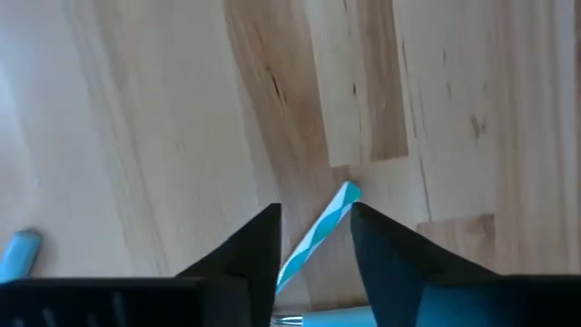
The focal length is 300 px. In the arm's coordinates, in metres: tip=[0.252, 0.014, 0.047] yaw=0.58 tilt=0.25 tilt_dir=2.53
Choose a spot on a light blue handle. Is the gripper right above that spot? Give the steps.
Light blue handle: pixel (16, 262)
Spot straight below the gripper: (320, 189)
Offset right in the image ≈ -0.188 m
Offset up in the image ≈ -0.048 m
Image right, in the arm's axes = (cos(yaw), sin(yaw)) = (cos(0.58), sin(0.58)) = (0.836, 0.548)
Image up, in the arm's axes = (-sin(yaw), cos(yaw)) = (-0.548, 0.836)
Move = offset right × image right + offset up × image up = -0.188 × (0.836, 0.548) + (-0.048) × (-0.548, 0.836) = (-0.131, -0.143) m
Target = tip + move = (0.252, 0.014) + (-0.131, -0.143) = (0.121, -0.129) m
Distance to move = √((-0.131)² + (-0.143)²) = 0.194 m
Lined up (within 0.02 m)? 0.194 ≥ 0.02, so no
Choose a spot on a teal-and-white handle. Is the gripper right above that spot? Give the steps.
Teal-and-white handle: pixel (348, 195)
Spot straight below the gripper: (320, 189)
Offset right in the image ≈ 0.015 m
Offset up in the image ≈ -0.003 m
Image right, in the arm's axes = (cos(yaw), sin(yaw)) = (cos(0.58), sin(0.58)) = (0.836, 0.548)
Image up, in the arm's axes = (-sin(yaw), cos(yaw)) = (-0.548, 0.836)
Move = offset right × image right + offset up × image up = 0.015 × (0.836, 0.548) + (-0.003) × (-0.548, 0.836) = (0.014, 0.006) m
Target = tip + move = (0.252, 0.014) + (0.014, 0.006) = (0.266, 0.020) m
Distance to move = √(0.014² + 0.006²) = 0.015 m
Lined up (within 0.02 m)? 0.015 < 0.02, so yes
